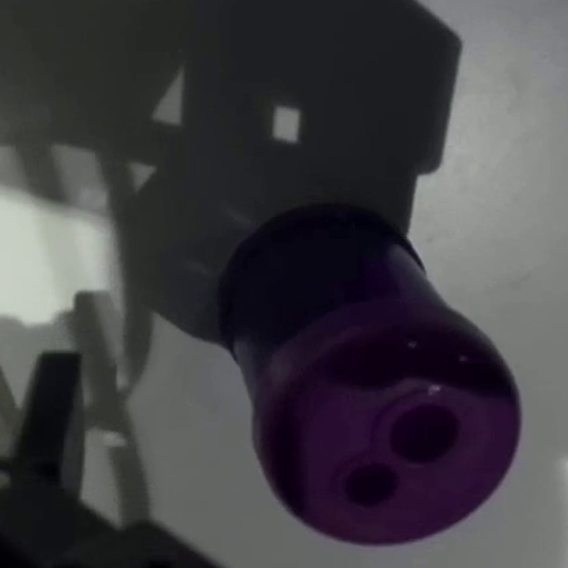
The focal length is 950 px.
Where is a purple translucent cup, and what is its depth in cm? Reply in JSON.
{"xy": [380, 381], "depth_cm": 15.4}
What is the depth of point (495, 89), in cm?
19.6
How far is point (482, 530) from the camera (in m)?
0.244
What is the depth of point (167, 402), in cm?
22.1
